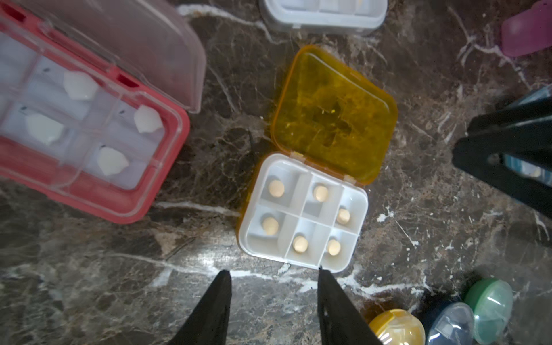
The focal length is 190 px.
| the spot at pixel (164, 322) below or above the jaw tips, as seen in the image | below |
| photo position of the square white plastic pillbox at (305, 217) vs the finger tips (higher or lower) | higher |
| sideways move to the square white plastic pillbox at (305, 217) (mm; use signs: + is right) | +23 |
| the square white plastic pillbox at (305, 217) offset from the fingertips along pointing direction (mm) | 46 |
